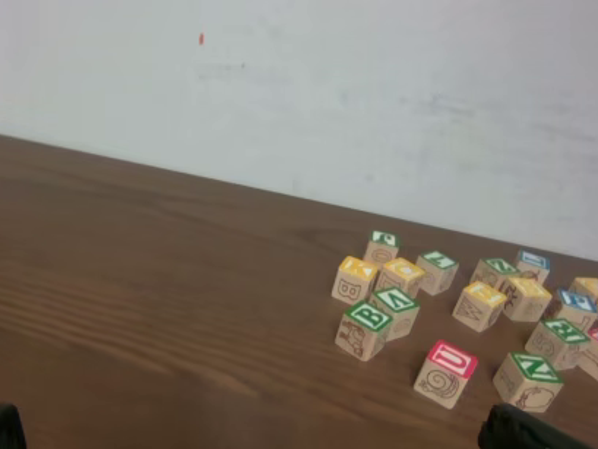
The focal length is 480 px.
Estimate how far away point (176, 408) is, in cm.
30.2
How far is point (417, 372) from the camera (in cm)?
36.3
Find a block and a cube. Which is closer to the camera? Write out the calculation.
Block: at (448, 366), depth: about 32.8 cm
Cube: at (477, 309), depth: about 41.3 cm
Depths: 32.8 < 41.3
Closer: block
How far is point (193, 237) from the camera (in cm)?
49.2
